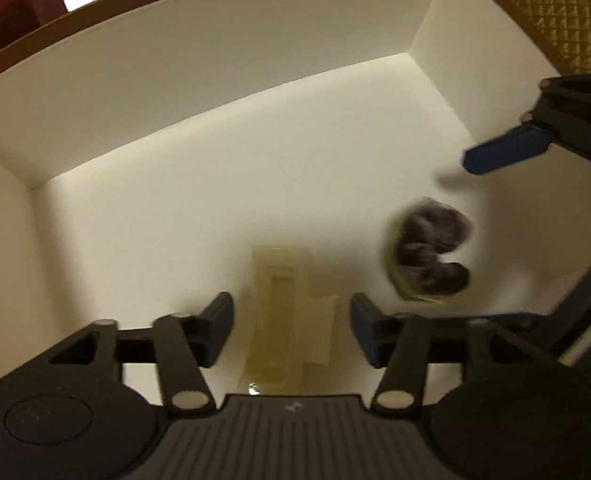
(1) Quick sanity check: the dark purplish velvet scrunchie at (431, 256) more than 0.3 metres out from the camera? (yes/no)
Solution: no
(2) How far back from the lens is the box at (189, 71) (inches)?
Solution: 7.3 inches
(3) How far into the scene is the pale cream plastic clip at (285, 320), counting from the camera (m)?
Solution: 0.178 metres
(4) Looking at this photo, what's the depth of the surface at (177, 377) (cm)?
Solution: 6.9 centimetres
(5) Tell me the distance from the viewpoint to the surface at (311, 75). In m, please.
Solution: 0.251 metres
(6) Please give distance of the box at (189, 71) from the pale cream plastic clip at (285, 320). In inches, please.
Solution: 6.1 inches
